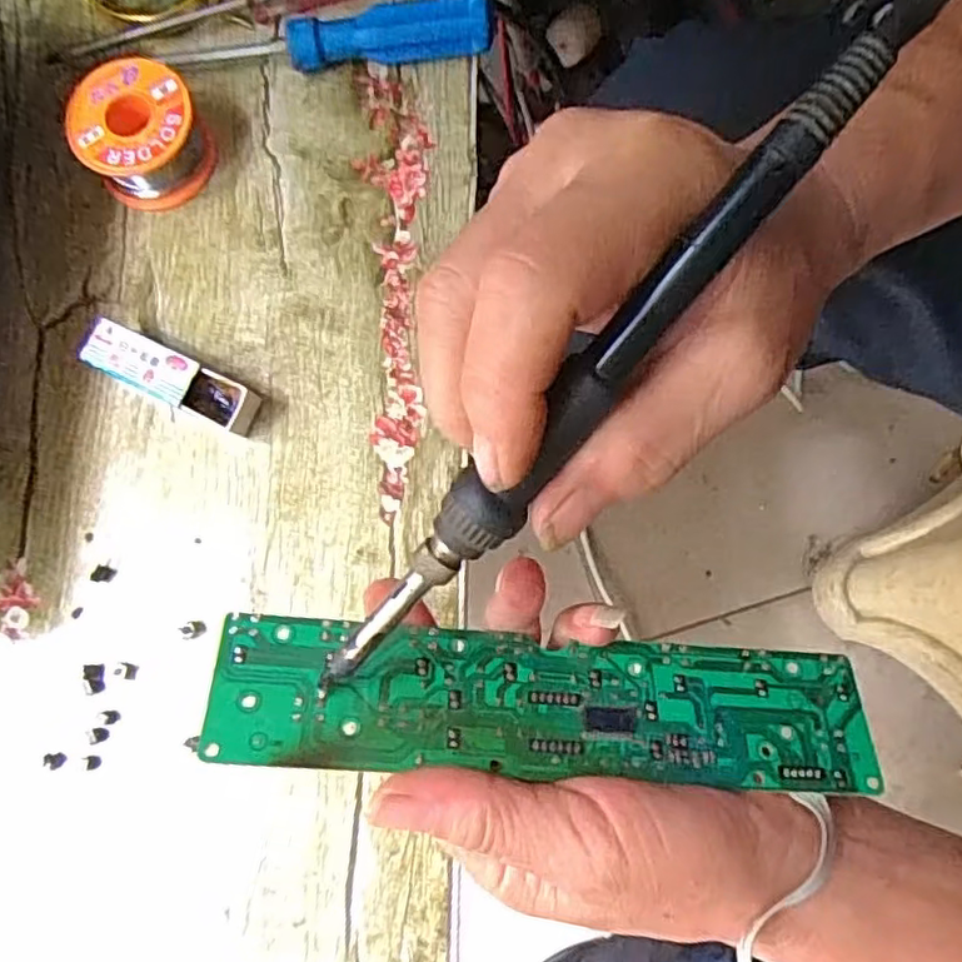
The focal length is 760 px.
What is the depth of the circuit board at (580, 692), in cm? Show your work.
Edge pixels: (210, 688), (869, 728)
Actual span ≈ 20.7 cm
Span in the image = sqrt((869 - 210)^2 + (728 - 688)^2) = 660 px
Distance = focal length * actual span / span in the image = 760 * 20.7 / 660 = 23.8 cm
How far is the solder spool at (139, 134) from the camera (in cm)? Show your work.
Edge pixels: (139, 56), (140, 211)
Actual span ≈ 6.8 cm
Span in the image = sqrt((140 - 139)^2 + (211 - 56)^2) = 155 px
Distance = focal length * actual span / span in the image = 760 * 6.8 / 155 = 33.3 cm
